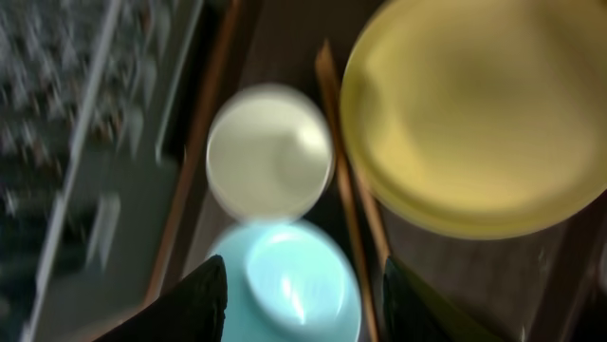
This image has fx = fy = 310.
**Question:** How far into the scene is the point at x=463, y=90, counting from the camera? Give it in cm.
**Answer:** 23 centimetres, roughly.

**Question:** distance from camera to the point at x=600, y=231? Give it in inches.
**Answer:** Approximately 8 inches.

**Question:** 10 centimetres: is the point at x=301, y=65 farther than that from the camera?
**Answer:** Yep.

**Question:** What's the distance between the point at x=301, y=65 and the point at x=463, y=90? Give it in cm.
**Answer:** approx 13 centimetres

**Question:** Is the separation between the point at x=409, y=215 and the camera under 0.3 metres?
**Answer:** Yep.

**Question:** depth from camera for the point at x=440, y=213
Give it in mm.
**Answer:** Looks like 227 millimetres.

